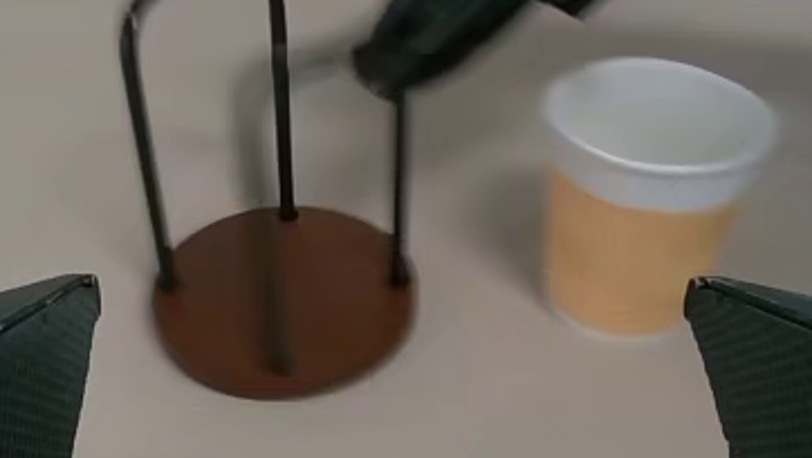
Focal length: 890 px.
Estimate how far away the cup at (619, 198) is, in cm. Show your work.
Real size ≈ 6.0 cm
Edges: (550, 198), (741, 198)
Size in the image = 741 - 550 = 191 px
Depth = focal length × real size / size in the image = 890 × 6.0 / 191 = 28.0 cm
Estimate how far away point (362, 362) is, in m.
0.317
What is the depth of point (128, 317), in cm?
34.9
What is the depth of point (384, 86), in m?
0.282
